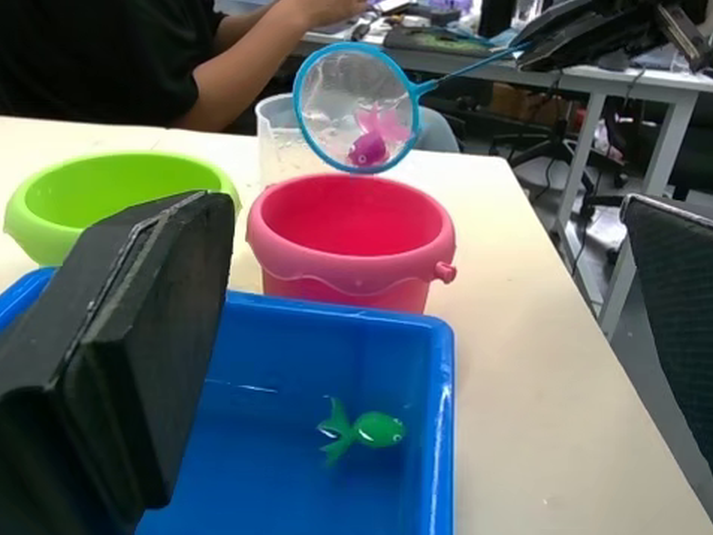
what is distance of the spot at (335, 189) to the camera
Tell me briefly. About 14.2 in.
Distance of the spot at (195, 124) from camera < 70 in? Yes
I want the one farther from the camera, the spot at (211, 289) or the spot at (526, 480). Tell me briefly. Looks like the spot at (526, 480).
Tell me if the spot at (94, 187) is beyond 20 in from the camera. No
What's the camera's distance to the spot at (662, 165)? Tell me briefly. Depth: 48.5 in.
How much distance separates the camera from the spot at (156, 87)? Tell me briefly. Roughly 34.3 in from the viewpoint.
